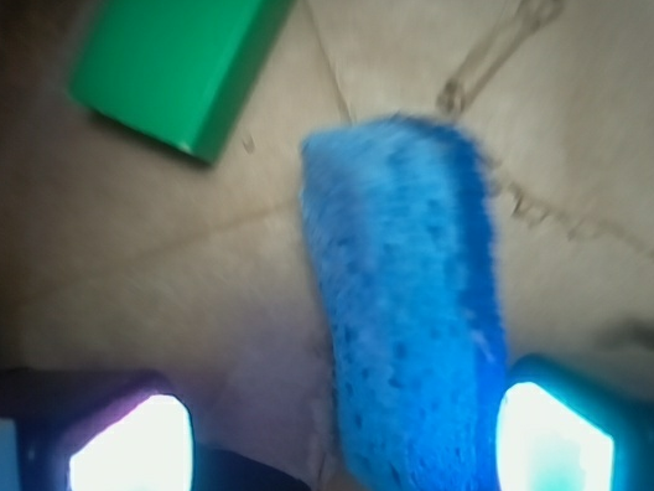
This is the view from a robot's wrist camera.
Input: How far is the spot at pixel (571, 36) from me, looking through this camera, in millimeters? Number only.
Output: 92
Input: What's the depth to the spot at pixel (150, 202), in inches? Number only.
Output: 3.6
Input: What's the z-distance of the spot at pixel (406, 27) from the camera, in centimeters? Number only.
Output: 9.2
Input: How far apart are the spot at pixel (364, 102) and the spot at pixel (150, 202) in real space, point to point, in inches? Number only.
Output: 2.1
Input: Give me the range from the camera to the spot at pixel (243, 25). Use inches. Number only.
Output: 3.1
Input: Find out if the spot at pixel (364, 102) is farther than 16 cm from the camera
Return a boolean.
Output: false
